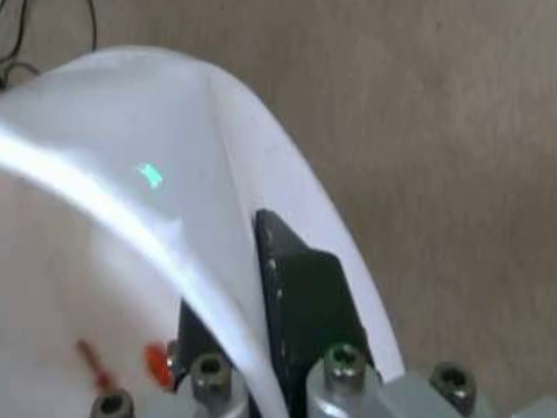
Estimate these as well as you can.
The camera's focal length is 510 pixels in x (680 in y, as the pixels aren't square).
[INFO] depth to point (265, 8): 765 mm
[INFO] depth to point (534, 295): 757 mm
[INFO] depth to point (319, 303): 115 mm
[INFO] depth to point (500, 252): 754 mm
[INFO] depth to point (294, 253): 126 mm
[INFO] depth to point (488, 271): 768 mm
